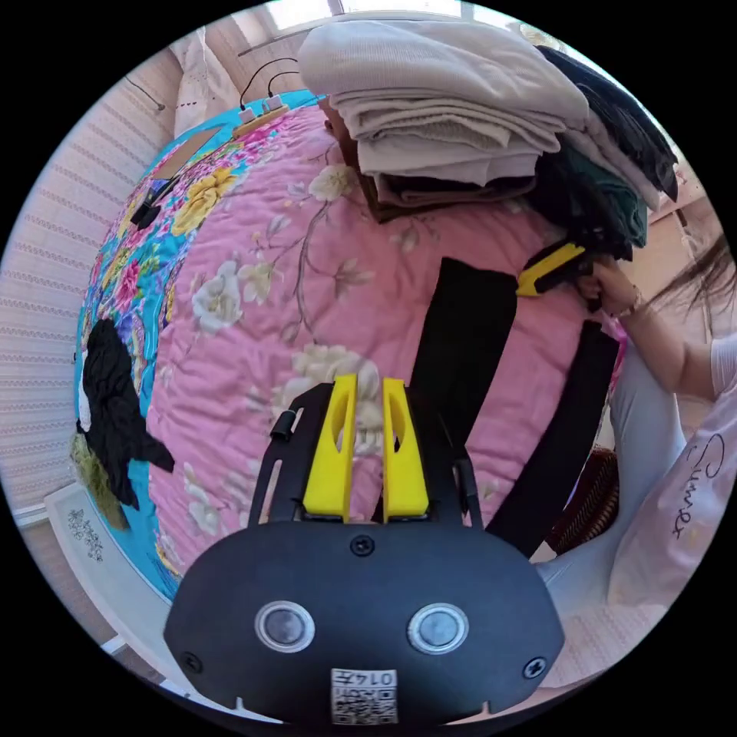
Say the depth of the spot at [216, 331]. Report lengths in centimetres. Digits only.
29.2
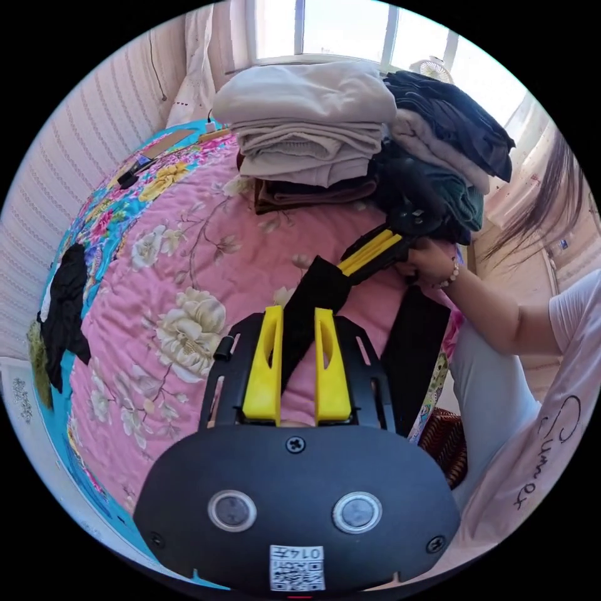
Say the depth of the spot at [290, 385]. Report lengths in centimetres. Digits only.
25.8
